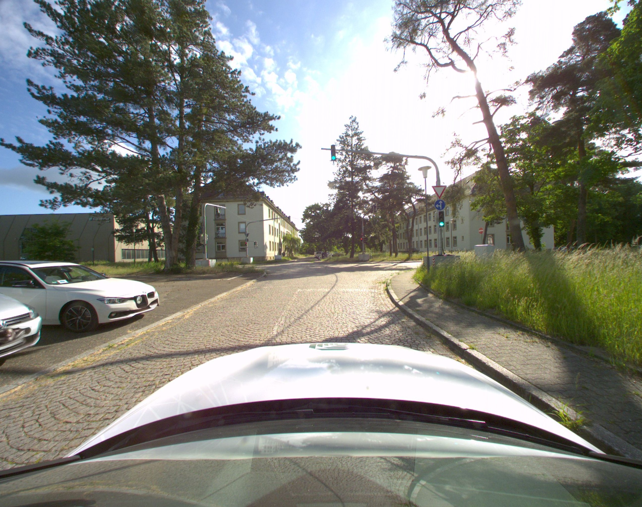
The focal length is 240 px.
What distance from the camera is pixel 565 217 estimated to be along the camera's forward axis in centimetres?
2050

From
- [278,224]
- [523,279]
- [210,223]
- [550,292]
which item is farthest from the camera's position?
[278,224]

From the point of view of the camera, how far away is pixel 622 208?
67090 millimetres

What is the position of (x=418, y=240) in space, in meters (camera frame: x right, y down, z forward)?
(27.87, -3.43, 71.98)

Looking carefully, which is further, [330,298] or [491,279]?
[330,298]

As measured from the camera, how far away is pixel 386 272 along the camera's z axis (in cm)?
1721

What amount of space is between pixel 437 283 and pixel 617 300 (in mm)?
4734

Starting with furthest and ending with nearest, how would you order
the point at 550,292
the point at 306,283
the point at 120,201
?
the point at 120,201, the point at 306,283, the point at 550,292

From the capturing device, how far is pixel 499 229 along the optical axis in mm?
46735

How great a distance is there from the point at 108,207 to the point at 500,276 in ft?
57.1

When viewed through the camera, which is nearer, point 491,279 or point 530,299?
point 530,299

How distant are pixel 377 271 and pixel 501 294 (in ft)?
42.5

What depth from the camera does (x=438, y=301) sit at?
6759 mm

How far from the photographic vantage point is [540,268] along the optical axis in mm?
4825

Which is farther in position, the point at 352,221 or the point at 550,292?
the point at 352,221

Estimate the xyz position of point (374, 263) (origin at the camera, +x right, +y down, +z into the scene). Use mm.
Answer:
(6185, 1398, 30081)

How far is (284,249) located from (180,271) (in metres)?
52.7

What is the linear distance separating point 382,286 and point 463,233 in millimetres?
46588

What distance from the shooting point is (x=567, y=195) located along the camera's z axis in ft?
67.0

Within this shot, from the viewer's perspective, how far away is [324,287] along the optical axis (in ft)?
34.1

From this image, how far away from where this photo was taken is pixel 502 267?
630 cm

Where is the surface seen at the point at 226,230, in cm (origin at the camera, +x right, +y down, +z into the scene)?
(-1889, -408, 4597)

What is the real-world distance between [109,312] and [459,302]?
8.12 metres
